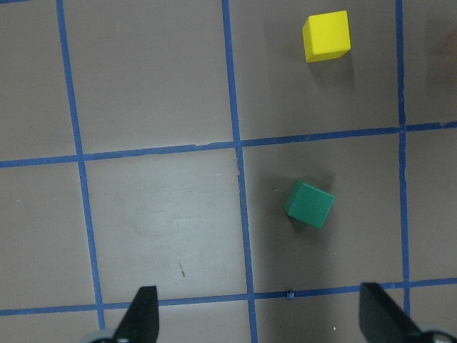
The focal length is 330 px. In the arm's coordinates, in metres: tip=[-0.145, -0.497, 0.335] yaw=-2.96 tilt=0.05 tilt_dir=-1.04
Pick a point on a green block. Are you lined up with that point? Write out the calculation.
Green block: at (308, 204)
Going straight down, the gripper lands at: (244, 196)
Error right in the picture ≈ 0.085 m
Error up in the picture ≈ -0.004 m
Picture right, in the arm's axes = (cos(yaw), sin(yaw)) = (cos(-2.96), sin(-2.96)) = (-0.984, -0.181)
Picture up, in the arm's axes = (-sin(yaw), cos(yaw)) = (0.181, -0.984)
Move = error right * picture right + error up * picture up = 0.085 * (-0.984, -0.181) + (-0.004) * (0.181, -0.984) = (-0.084, -0.011) m
Goal = tip + move = (-0.145, -0.497) + (-0.084, -0.011) = (-0.229, -0.508) m
Distance to move = sqrt((-0.084)^2 + (-0.011)^2) = 0.085 m
Lined up (within 0.02 m)? 0.085 >= 0.02, so no
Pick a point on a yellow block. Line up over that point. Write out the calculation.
Yellow block: at (325, 31)
Going straight down, the gripper lands at: (244, 196)
Error right in the picture ≈ 0.107 m
Error up in the picture ≈ 0.219 m
Picture right, in the arm's axes = (cos(yaw), sin(yaw)) = (cos(-2.96), sin(-2.96)) = (-0.984, -0.181)
Picture up, in the arm's axes = (-sin(yaw), cos(yaw)) = (0.181, -0.984)
Move = error right * picture right + error up * picture up = 0.107 * (-0.984, -0.181) + 0.219 * (0.181, -0.984) = (-0.066, -0.235) m
Goal = tip + move = (-0.145, -0.497) + (-0.066, -0.235) = (-0.211, -0.732) m
Distance to move = sqrt((-0.066)^2 + (-0.235)^2) = 0.244 m
Lined up already (within 0.02 m)? 0.244 >= 0.02, so no
